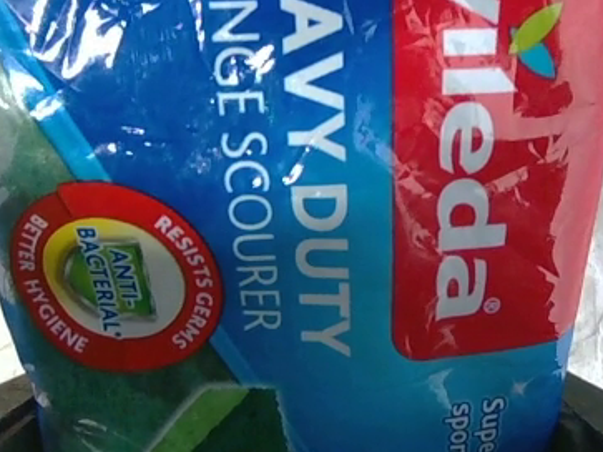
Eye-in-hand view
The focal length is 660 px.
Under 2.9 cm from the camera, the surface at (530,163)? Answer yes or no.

no

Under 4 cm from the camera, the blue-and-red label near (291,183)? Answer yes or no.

no

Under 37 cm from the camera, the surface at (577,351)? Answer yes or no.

yes

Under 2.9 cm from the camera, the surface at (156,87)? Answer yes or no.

no

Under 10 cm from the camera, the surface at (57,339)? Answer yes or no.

yes

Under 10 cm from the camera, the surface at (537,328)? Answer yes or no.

yes

